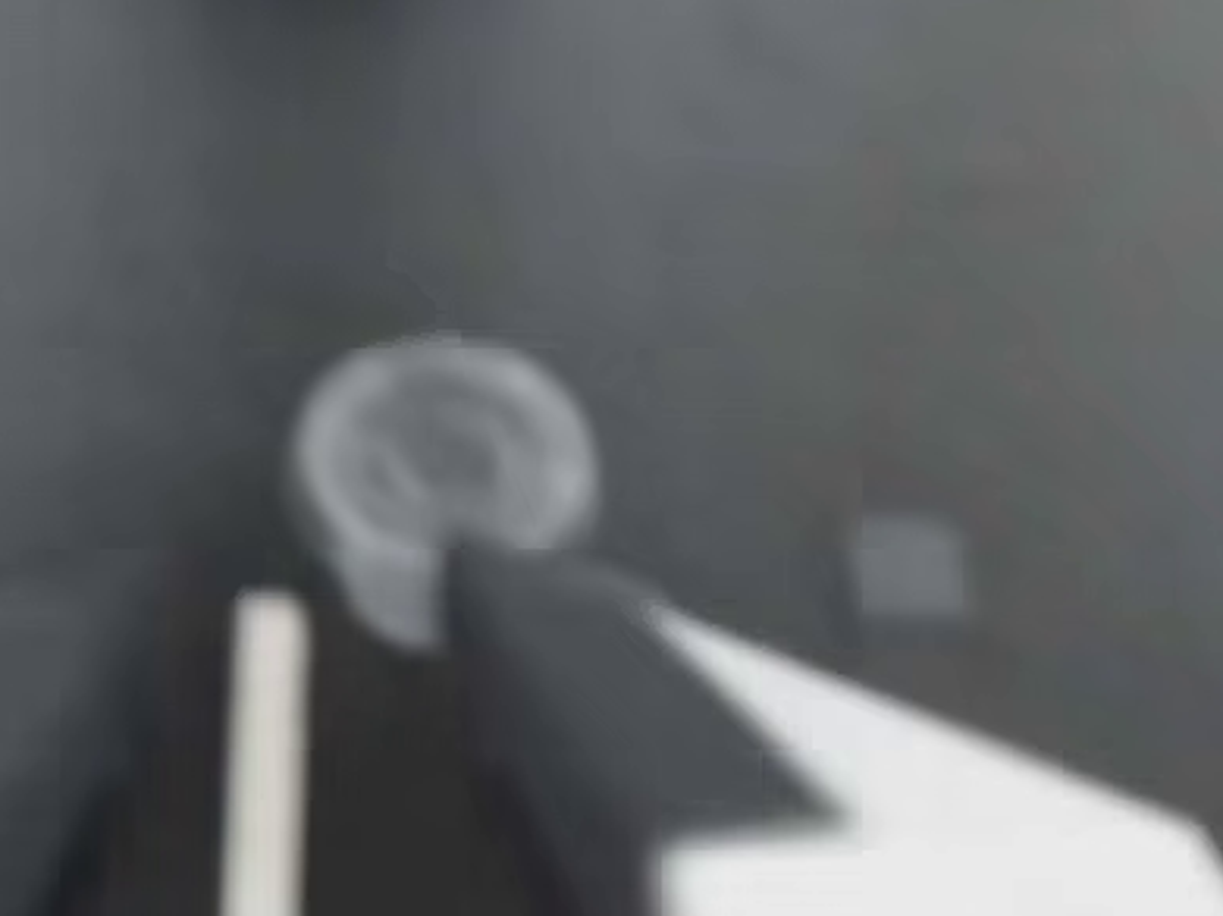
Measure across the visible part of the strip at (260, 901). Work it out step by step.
Physical size ≈ 1.2 cm
Opposite edges: (221, 900), (302, 903)
Size in pixels = √((302 − 221)² + (903 − 900)²) = 81 px
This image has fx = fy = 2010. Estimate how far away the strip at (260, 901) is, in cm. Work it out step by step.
Distance from the camera = focal length × physical size / size in pixels = 2010 × 1.2 / 81 = 29.8 cm
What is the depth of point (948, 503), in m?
0.339
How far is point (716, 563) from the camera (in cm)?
33.0
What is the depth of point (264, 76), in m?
0.397
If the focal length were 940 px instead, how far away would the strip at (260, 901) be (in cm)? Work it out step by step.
Distance from the camera = focal length × physical size / size in pixels = 940 × 1.2 / 81 = 13.9 cm
